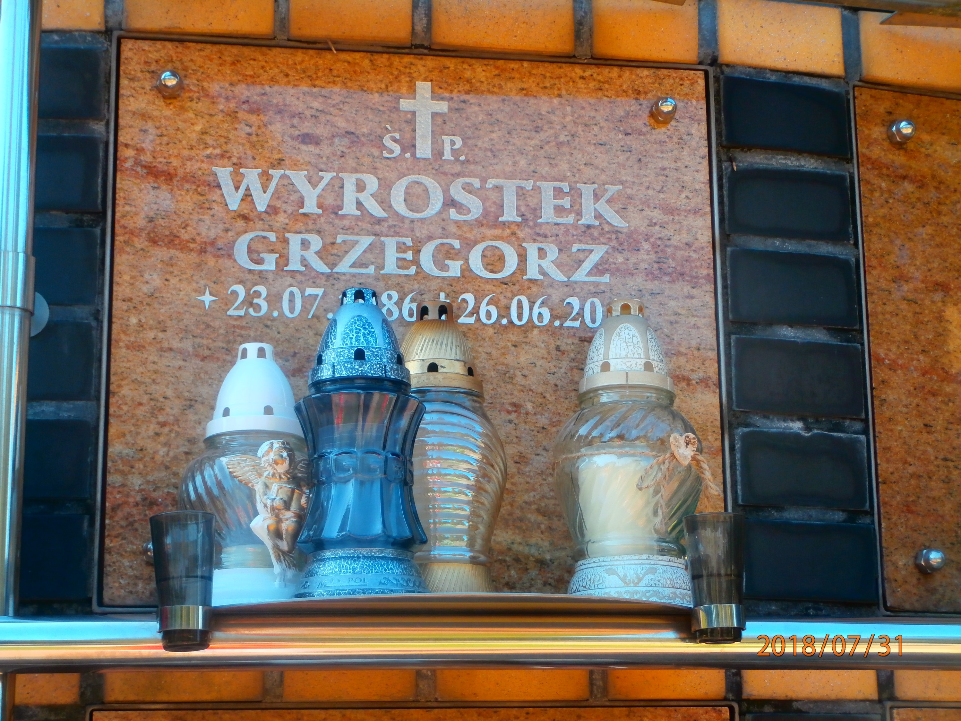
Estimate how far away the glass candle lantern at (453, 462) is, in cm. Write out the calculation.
Edge pixels: (448, 301), (464, 591)
True size ≈ 22.5 cm
Size in pixels = √((464 - 448)² + (591 - 301)²) = 290 px
Focal length ≈ 1890 px
Depth = focal length × true size / size in pixels = 1890 × 22.5 / 290 = 146.6 cm
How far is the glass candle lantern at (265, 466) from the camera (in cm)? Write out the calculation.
Edge pixels: (244, 343), (244, 603)
True size ≈ 19.1 cm
Size in pixels = 603 - 343 = 260 px
Depth = focal length × true size / size in pixels = 1890 × 19.1 / 260 = 138.8 cm
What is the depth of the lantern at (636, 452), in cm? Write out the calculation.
Edge pixels: (634, 298), (634, 598)
True size ≈ 22.7 cm
Size in pixels = 598 - 298 = 300 px
Depth = focal length × true size / size in pixels = 1890 × 22.7 / 300 = 143.0 cm
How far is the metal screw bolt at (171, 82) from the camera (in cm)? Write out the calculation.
Edge pixels: (169, 69), (169, 98)
True size ≈ 2.4 cm
Size in pixels = 98 - 69 = 29 px
Depth = focal length × true size / size in pixels = 1890 × 2.4 / 29 = 156.4 cm
